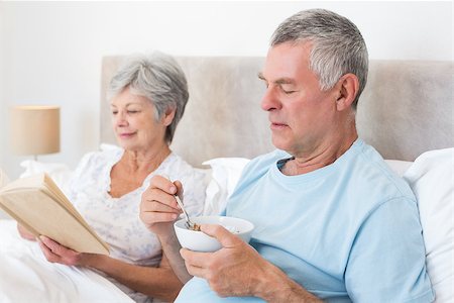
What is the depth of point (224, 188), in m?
2.492
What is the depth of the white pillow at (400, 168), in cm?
223.9
